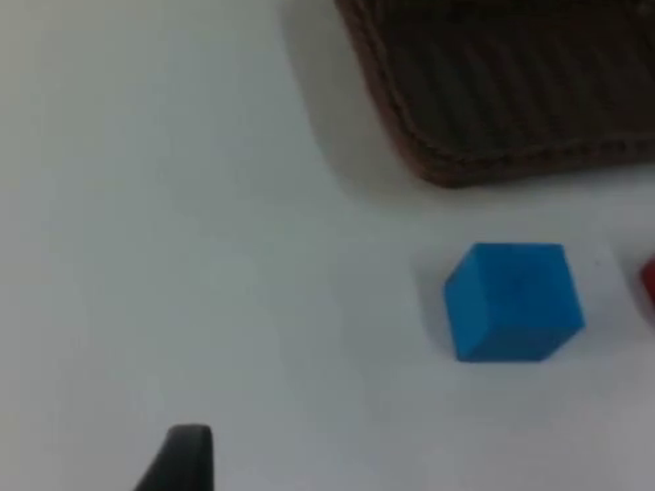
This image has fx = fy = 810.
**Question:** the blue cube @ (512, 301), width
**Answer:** 70 millimetres

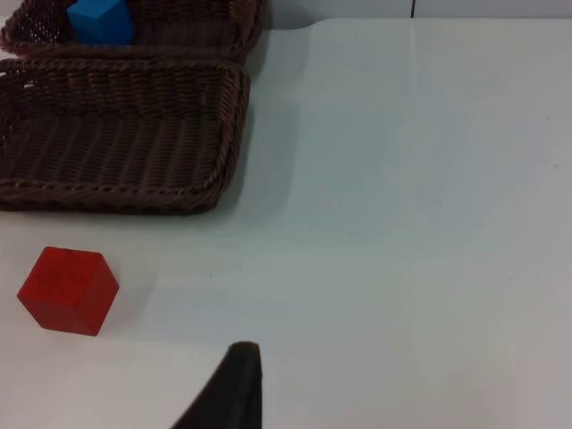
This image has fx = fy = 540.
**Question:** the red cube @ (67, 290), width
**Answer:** 65 millimetres

